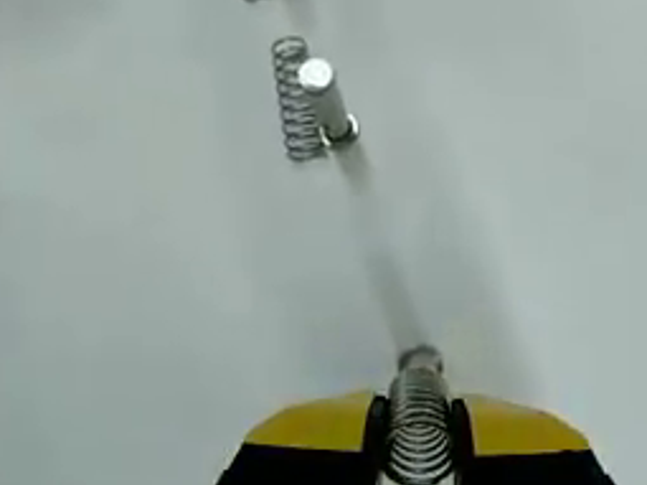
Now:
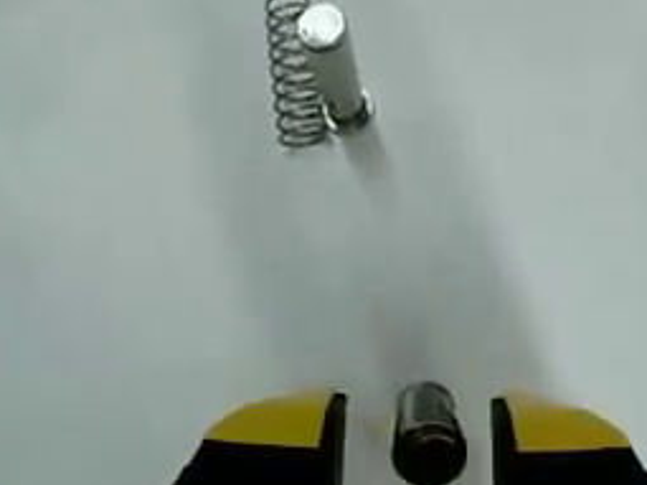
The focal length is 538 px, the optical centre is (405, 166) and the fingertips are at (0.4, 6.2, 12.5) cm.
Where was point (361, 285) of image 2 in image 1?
[356, 273]
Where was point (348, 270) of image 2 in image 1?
[345, 260]
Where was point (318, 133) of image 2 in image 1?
[316, 149]
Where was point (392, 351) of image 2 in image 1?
[385, 333]
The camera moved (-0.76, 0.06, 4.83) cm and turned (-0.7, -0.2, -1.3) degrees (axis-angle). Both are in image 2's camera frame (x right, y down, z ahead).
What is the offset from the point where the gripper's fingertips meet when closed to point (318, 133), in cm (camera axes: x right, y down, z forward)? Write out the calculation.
Match in image 1: (316, 149)
Lens distortion: small
With the camera's turn undone = (316, 149) rotated by (0.7, 0.2, 1.3) degrees = (318, 140)
Disparity in y = 140 - 133 = 7 px, too small to triangulate
Depth: about 17.4 cm
Right of the camera = (x - centre x) * depth / focal length = (318 - 405) * 17.4 / 538 = -2.8 cm
Down from the camera = (y - centre y) * depth / focal length = (133 - 166) * 17.4 / 538 = -1.1 cm
From the fingertips = (right, down, depth) - fingertips = (-2.8, -1.1, 17.4) - (0.4, 6.2, 12.5) = (-3.2, -7.3, 4.9) cm
Between the fingers? no
